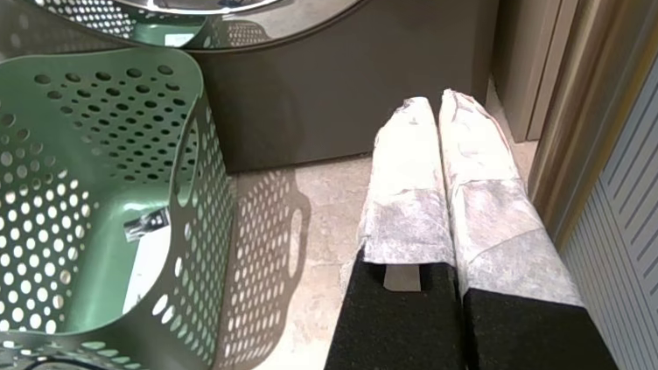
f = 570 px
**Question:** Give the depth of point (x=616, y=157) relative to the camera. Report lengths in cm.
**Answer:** 35.9

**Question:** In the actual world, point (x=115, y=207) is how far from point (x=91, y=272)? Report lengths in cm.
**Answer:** 10.9

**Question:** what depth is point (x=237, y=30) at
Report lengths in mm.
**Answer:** 675

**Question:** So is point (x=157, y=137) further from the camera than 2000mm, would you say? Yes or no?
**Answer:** no

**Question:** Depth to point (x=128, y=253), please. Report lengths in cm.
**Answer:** 91.7

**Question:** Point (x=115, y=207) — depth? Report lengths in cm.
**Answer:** 95.2

